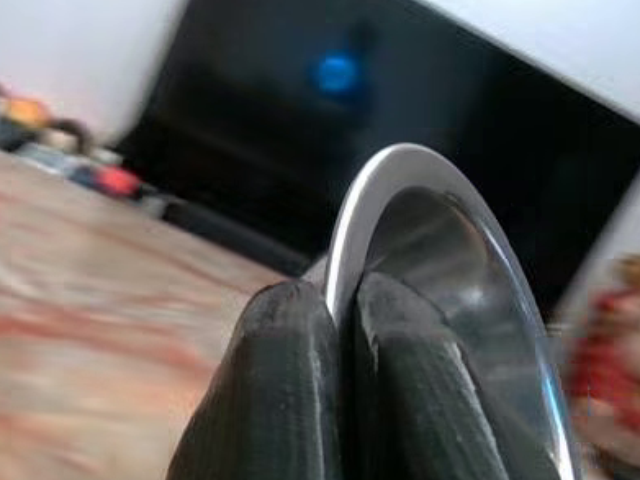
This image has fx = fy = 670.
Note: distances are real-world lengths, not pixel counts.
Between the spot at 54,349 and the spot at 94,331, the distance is 2.0 in.
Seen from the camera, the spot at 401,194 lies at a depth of 5.7 in.
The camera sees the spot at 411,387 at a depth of 2.6 in.
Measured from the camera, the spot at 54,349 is 17.3 in away.
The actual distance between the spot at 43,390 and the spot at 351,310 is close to 13.9 in.
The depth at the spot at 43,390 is 15.4 in.
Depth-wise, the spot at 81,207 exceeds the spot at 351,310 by 28.0 in.
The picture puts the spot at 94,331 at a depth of 19.2 in.
